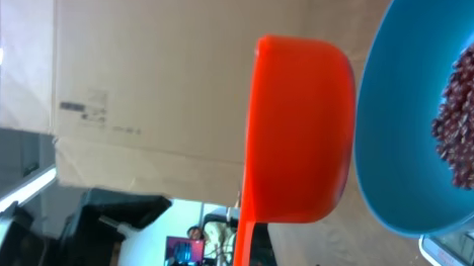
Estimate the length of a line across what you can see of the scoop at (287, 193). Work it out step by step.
Physical size ≈ 2.9 cm
Edge pixels: (242, 189), (338, 199)
Size in pixels = √((338 - 242)² + (199 - 189)²) = 97 px
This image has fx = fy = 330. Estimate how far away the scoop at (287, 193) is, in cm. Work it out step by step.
Distance from the camera = focal length × physical size / size in pixels = 330 × 2.9 / 97 = 9.9 cm
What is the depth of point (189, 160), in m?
1.05
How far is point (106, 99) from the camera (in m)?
0.97
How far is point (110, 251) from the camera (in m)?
0.32
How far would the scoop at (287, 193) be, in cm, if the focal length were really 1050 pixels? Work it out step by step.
Distance from the camera = focal length × physical size / size in pixels = 1050 × 2.9 / 97 = 31.4 cm
